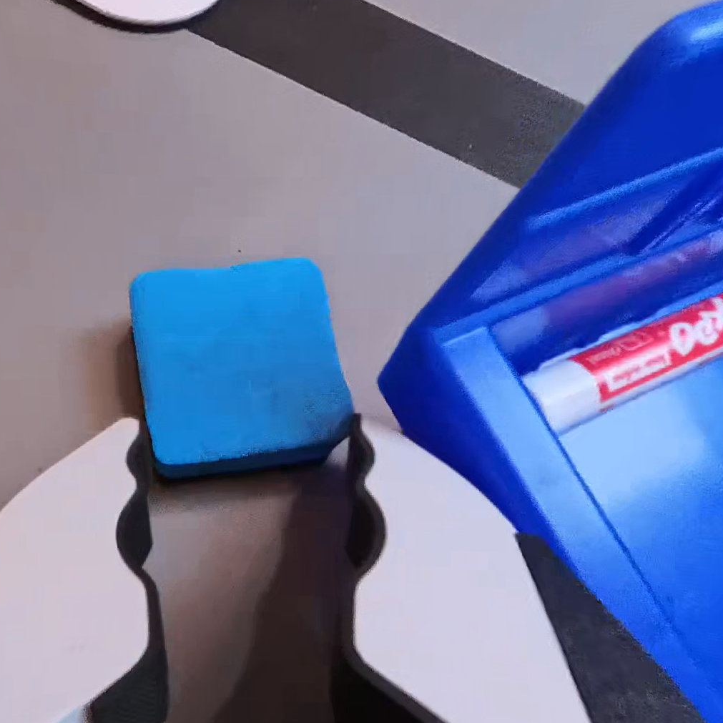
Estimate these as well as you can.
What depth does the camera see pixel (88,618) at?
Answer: About 3 inches.
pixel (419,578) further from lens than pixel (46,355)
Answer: No.
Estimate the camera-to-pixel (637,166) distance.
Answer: About 4 inches.
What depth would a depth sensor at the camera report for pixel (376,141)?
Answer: About 8 inches.
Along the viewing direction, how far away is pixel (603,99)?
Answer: About 3 inches.
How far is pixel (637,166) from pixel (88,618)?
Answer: About 4 inches.
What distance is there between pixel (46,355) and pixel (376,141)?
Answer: About 5 inches.
